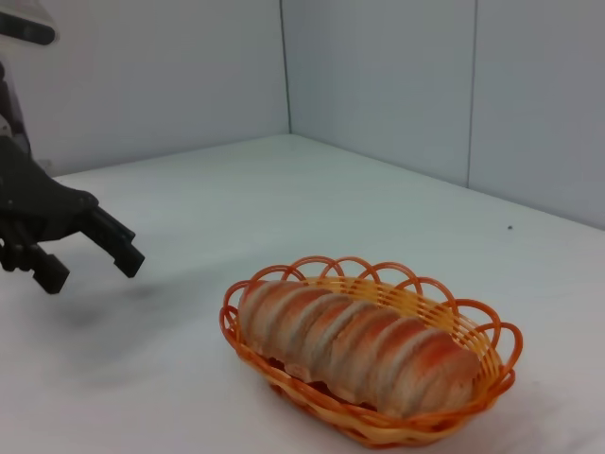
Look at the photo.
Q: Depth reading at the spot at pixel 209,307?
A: Close to 0.438 metres.
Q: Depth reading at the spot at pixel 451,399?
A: Close to 0.265 metres.
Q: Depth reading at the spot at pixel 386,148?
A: Close to 0.781 metres.
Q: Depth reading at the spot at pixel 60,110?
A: Close to 0.810 metres.
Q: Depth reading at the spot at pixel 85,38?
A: Close to 0.800 metres.
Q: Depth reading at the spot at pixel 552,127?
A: Close to 0.545 metres.
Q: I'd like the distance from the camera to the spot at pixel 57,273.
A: Somewhere near 0.382 metres.
